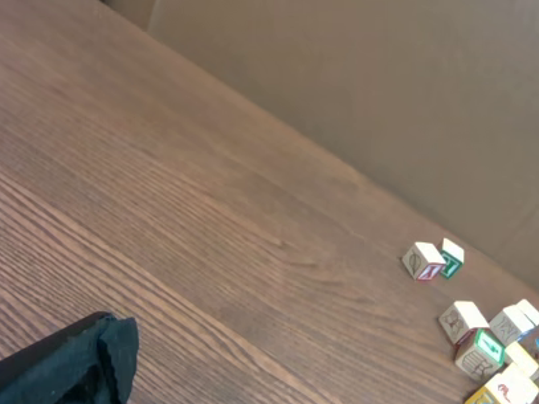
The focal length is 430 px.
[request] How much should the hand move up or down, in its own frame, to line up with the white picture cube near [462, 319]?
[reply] 22.4 cm down
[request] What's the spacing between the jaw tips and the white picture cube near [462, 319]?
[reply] approx. 35.3 cm
